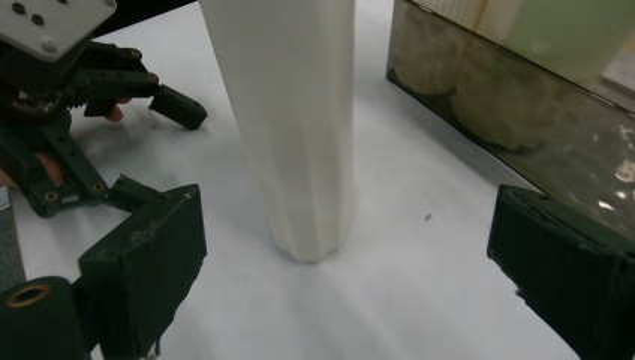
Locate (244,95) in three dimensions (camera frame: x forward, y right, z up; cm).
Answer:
(11.7, -2.6, 3.0)

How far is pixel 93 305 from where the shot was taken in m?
0.057

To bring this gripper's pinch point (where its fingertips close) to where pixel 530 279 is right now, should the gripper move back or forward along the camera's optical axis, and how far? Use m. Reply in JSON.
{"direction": "back", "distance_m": 0.035}

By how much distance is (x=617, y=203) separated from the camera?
0.180 m

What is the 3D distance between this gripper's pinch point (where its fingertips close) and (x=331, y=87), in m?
0.040

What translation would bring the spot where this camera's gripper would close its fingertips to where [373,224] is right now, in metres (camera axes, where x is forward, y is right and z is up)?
(0.101, 0.028, -0.023)

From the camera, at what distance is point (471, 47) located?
206 millimetres

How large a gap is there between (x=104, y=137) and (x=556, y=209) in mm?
312

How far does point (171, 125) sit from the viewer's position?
0.278 m

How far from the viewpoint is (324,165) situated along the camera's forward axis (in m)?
0.143

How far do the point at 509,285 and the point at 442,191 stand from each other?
70mm

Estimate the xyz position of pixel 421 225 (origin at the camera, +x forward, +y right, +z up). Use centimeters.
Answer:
(21.1, 6.8, -3.0)

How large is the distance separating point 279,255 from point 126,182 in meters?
0.103

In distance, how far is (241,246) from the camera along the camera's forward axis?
0.210 m

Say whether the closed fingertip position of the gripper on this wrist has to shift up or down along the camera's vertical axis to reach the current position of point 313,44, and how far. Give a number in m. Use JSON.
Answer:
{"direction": "up", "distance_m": 0.049}

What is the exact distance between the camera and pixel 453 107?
0.808 ft

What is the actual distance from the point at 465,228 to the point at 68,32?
24.6 cm

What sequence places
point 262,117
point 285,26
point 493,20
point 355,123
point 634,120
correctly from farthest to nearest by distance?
point 355,123
point 493,20
point 634,120
point 262,117
point 285,26

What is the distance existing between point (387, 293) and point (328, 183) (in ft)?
0.266

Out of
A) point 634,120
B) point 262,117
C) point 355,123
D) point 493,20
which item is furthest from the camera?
point 355,123

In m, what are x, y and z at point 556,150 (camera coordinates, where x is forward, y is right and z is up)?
(0.194, 0.144, 0.017)

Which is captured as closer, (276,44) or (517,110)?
(276,44)

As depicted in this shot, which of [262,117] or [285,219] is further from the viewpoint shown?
[285,219]

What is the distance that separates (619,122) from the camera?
0.159m

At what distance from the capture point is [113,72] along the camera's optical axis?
0.224 meters

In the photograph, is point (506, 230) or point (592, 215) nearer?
point (506, 230)

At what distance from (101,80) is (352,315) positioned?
0.220 metres
